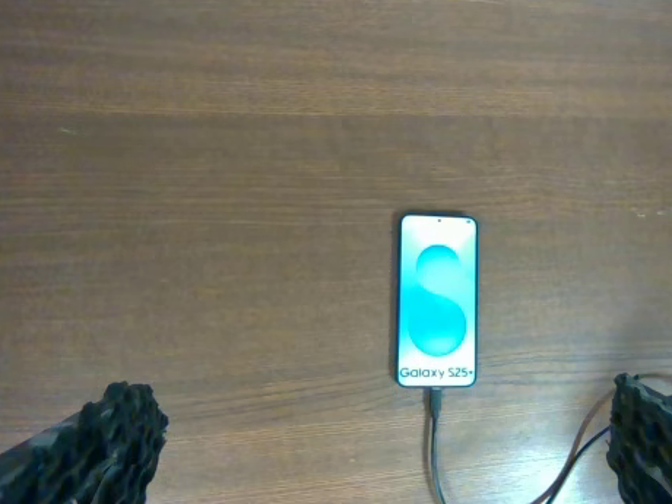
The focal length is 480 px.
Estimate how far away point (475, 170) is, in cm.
47.1
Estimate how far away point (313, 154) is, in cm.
44.4
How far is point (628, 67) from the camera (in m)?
0.517
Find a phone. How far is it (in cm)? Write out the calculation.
Pixel: (436, 235)
Edge pixels: (436, 215), (436, 386)
Size in pixels = 386 - 215 = 171 px
Physical size ≈ 15.8 cm
Distance from the camera = focal length * physical size / size in pixels = 480 * 15.8 / 171 = 44.4 cm
